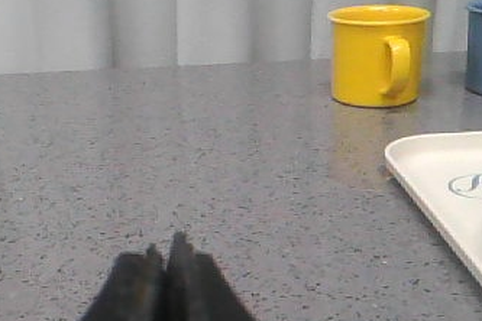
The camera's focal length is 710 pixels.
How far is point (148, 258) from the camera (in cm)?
11.6
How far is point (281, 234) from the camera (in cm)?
35.6
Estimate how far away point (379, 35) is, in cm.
52.1
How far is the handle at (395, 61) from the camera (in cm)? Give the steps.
True span ≈ 4.7 cm
Edge pixels: (393, 96), (398, 36)
Span in pixels = √((398 - 393)² + (96 - 36)²) = 60 px
Depth = focal length × true span / span in pixels = 710 × 4.7 / 60 = 55.6 cm
